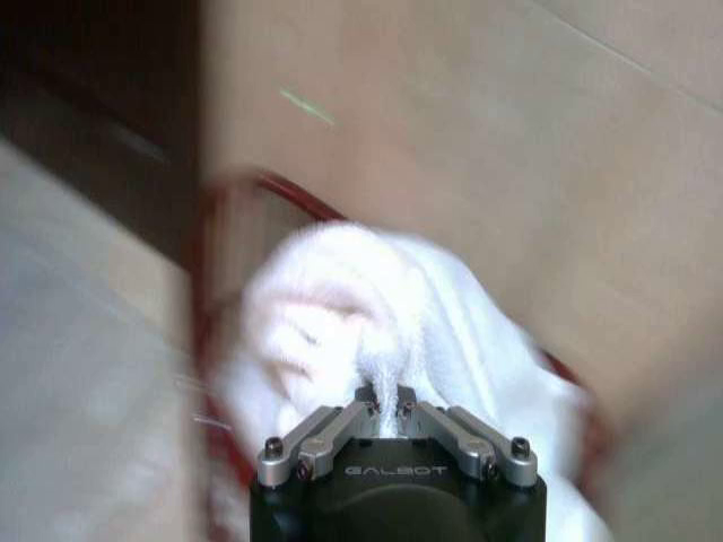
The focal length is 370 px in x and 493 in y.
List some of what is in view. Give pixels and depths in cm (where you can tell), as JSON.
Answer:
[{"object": "towel", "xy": [340, 326]}, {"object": "hamper", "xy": [254, 188], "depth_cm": 38.2}]

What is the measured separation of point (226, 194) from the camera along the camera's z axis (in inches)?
15.17
